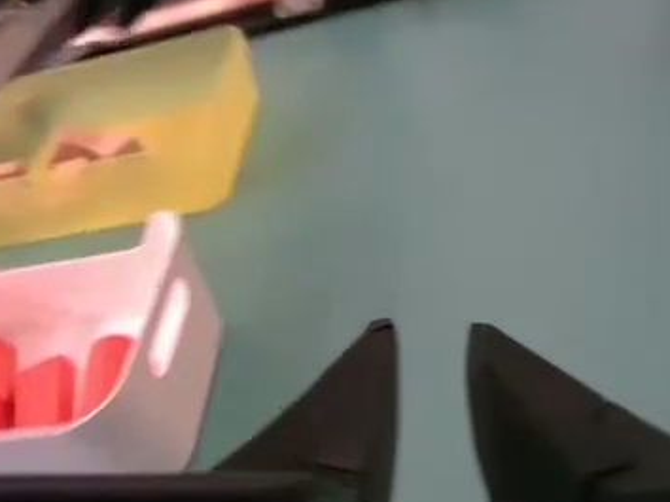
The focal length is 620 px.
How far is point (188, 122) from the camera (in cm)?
59.1
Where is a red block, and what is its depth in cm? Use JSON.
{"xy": [42, 379], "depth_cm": 37.0}
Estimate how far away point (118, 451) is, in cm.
28.3
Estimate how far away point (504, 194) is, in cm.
41.5
